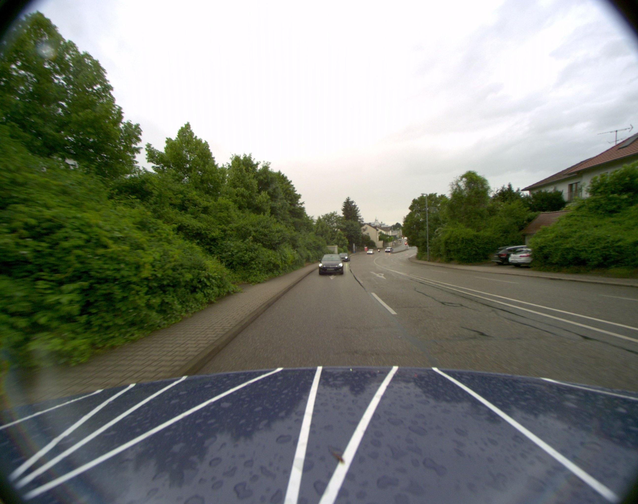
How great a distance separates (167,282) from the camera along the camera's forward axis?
461 cm

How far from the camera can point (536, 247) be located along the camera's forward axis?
1411 cm

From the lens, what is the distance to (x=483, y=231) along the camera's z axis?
76.9 ft

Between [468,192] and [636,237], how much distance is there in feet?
55.5

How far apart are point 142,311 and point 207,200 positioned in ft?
38.7

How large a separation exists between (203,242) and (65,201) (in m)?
8.49

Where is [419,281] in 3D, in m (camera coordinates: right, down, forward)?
(5.65, 1.52, 12.83)

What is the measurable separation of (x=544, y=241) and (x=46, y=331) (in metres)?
20.8

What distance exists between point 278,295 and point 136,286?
192 inches

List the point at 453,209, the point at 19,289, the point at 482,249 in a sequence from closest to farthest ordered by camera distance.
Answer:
the point at 19,289
the point at 482,249
the point at 453,209

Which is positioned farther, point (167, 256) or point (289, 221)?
point (289, 221)

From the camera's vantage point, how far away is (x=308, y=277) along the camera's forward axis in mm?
15352

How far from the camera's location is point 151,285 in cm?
436

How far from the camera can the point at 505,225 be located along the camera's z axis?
2404 centimetres

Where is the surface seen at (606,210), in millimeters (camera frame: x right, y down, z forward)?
(16589, -2580, 12985)

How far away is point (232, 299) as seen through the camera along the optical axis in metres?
7.97

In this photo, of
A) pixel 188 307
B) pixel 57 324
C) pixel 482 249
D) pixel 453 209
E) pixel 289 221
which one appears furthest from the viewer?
pixel 289 221

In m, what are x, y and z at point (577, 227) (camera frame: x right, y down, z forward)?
(15.06, -1.59, 13.14)

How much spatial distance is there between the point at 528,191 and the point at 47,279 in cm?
4455

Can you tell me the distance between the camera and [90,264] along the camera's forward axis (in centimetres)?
356

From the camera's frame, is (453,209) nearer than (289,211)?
Yes

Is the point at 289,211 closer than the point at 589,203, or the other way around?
the point at 589,203

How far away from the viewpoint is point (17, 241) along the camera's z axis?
3169 mm
